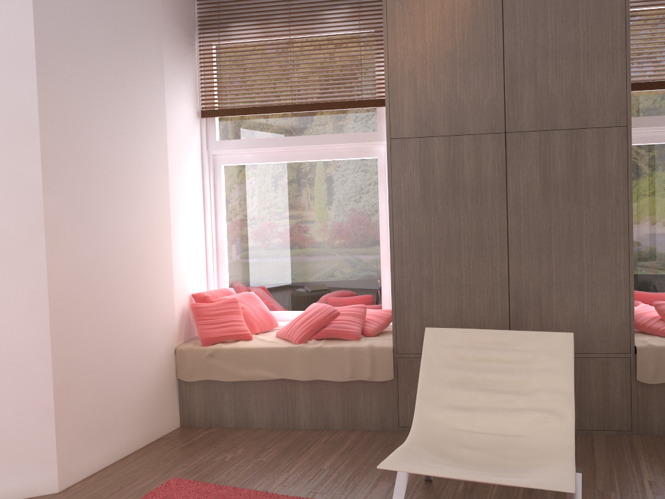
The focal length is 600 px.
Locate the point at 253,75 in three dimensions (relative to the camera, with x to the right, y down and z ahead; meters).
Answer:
(-0.57, -1.26, 4.37)

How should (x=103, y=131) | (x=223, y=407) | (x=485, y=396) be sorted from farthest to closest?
(x=223, y=407), (x=103, y=131), (x=485, y=396)

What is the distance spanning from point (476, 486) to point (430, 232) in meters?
1.45

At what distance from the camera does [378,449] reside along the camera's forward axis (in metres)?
3.45

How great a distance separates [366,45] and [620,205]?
6.55 ft

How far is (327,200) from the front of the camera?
4.48 meters

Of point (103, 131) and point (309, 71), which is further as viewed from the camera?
point (309, 71)

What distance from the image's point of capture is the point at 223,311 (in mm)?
4103

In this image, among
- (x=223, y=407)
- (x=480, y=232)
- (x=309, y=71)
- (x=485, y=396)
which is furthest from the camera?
(x=309, y=71)

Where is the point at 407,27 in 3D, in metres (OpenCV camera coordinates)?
(0.45, -1.33, 3.62)

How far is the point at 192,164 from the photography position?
430 cm

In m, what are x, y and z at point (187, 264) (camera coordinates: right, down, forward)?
(-1.00, 0.11, 4.16)

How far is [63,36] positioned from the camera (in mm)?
3111

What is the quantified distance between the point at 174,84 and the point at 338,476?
2666mm

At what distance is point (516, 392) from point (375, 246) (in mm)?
1885

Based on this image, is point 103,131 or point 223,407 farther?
point 223,407

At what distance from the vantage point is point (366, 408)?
377 centimetres

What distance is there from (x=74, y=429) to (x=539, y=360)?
2356 millimetres

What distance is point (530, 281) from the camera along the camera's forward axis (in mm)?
3582

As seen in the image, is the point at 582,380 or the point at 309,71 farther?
the point at 309,71

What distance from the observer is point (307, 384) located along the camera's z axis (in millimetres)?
3826

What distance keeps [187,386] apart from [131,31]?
2235 millimetres

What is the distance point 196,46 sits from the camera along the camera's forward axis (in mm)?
4437
